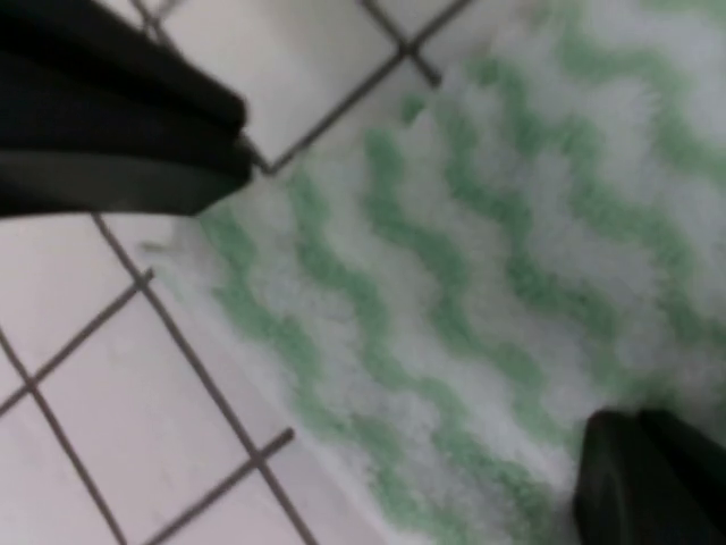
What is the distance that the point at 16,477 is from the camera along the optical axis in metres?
0.164

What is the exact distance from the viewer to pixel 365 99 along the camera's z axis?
145 mm

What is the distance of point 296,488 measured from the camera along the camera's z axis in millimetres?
144

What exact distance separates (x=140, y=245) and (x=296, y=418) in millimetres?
54

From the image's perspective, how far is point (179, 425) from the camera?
0.152 metres

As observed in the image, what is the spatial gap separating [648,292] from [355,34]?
79mm

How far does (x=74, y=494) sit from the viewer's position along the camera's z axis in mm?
159

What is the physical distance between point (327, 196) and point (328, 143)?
0.046 ft

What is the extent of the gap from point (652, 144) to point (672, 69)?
0.046ft

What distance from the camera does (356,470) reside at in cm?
13.4

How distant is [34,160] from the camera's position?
0.078 meters

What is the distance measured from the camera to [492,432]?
12.7 centimetres

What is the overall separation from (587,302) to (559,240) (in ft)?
0.041

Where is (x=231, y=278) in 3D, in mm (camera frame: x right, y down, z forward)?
(-27, -2, 143)

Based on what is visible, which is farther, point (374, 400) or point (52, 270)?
point (52, 270)

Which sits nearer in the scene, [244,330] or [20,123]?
[20,123]

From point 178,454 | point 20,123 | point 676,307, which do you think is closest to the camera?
point 20,123

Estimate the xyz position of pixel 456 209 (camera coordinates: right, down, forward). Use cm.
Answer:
(1.9, -1.5, 13.4)

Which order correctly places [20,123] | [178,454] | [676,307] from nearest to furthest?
1. [20,123]
2. [676,307]
3. [178,454]

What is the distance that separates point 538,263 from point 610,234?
0.014 metres

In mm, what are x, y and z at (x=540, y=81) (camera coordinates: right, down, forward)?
(34, -39, 131)

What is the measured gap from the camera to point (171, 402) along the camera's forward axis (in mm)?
153
